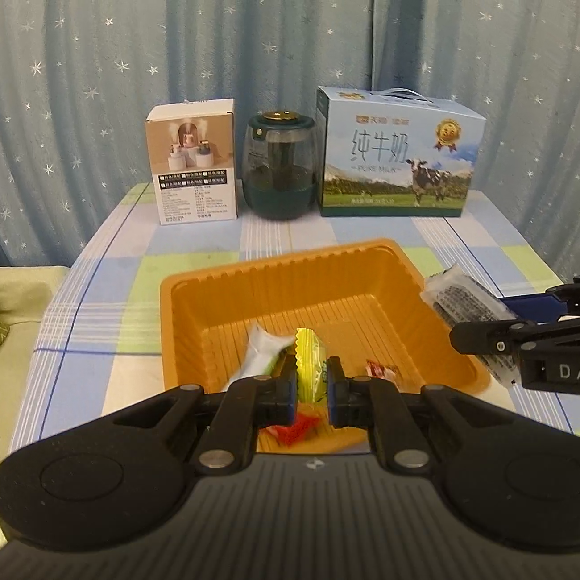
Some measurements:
Would a person carrying the white box at (190, 138) over to the orange tray at (356, 295) have to move it toward the right or the left side of the photo?
Options: right | left
Answer: right
For the white box at (190, 138), the stationary target, which direction must the dark green jar be moved horizontally in the image?
Options: left | right
Answer: left
Image-space vertical direction needed to move the dark green jar onto the orange tray at (356, 295): up or down?
Options: up | down
Answer: down
Looking at this image, is the dark green jar narrow enough for a gripper whose fingers open to 55 mm?
Options: Yes | No
Answer: No
